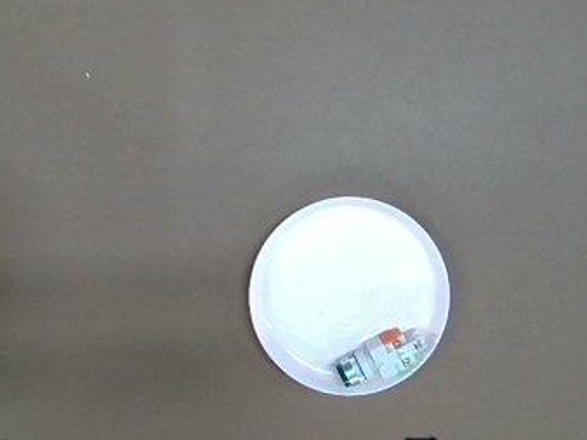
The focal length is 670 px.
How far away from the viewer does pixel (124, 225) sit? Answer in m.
That's 0.635 metres.
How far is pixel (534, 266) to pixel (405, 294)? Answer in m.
Somewhere around 0.124 metres.
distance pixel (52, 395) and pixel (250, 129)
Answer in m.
0.321 metres or so.
